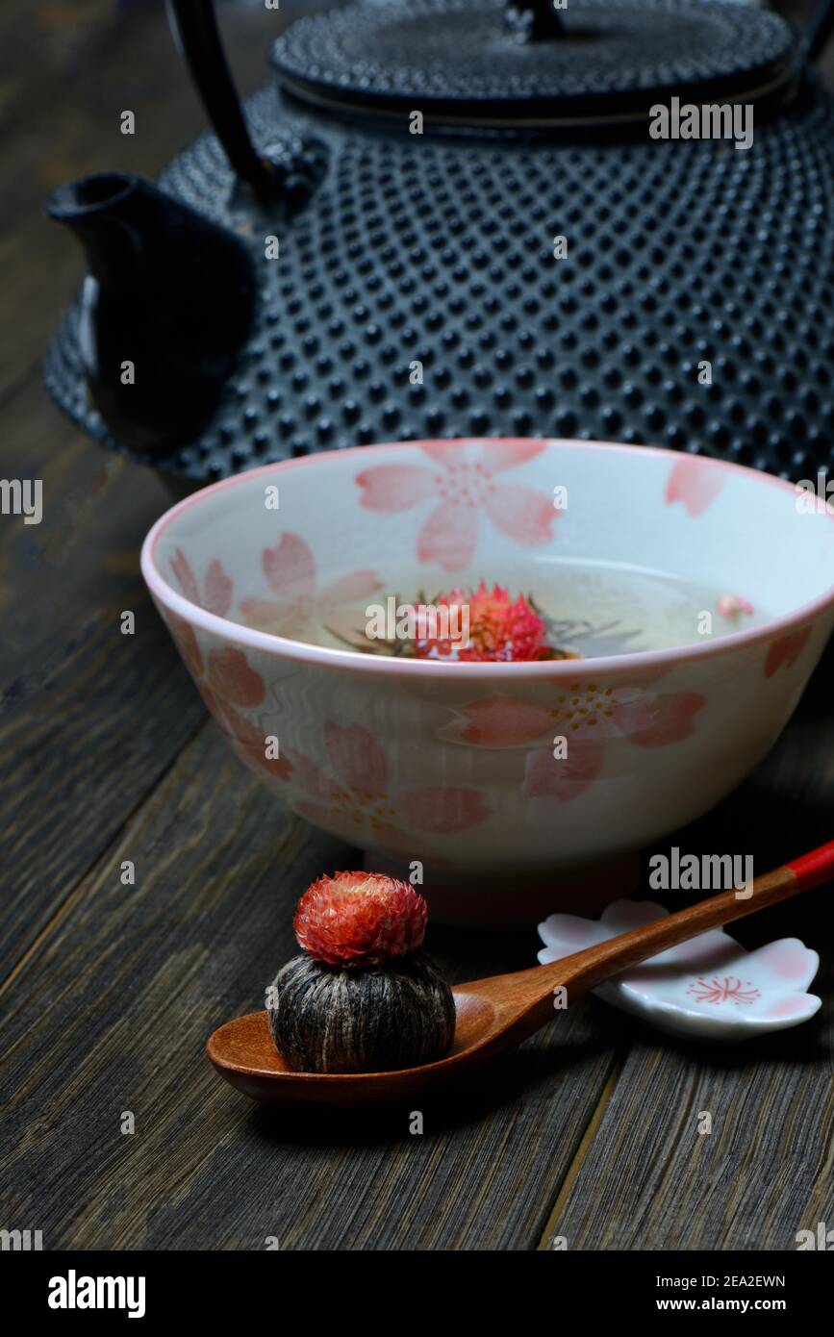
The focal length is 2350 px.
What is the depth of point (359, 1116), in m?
0.366
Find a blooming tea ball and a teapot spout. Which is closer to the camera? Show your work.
Blooming tea ball: pixel (360, 981), depth ~ 36.0 cm
Teapot spout: pixel (154, 308), depth ~ 50.5 cm
Compare the depths: 36.0 < 50.5
Closer to the camera: blooming tea ball
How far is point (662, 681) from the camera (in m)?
0.373
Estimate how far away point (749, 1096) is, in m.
0.370
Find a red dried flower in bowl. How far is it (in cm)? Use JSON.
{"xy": [491, 628], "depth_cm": 42.6}
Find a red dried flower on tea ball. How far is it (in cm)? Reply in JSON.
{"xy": [360, 919], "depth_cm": 35.9}
